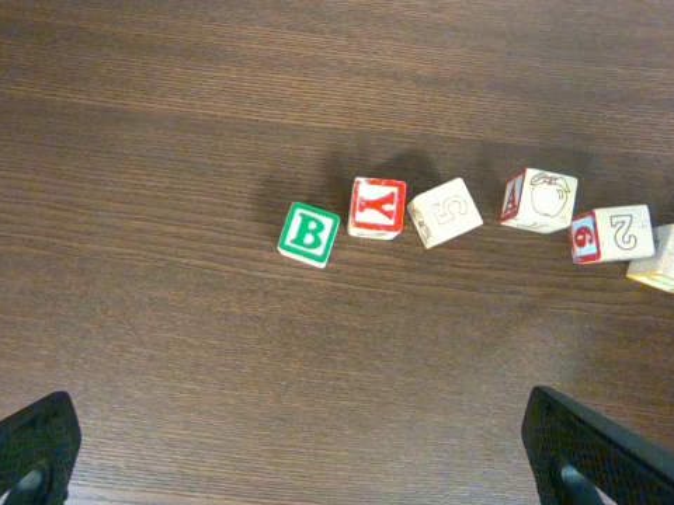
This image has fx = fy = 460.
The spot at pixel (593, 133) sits 311 mm from the camera.
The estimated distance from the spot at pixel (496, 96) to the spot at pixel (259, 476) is 291 mm.
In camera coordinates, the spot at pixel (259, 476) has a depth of 278 mm.
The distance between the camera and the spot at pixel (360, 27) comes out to 316 mm.
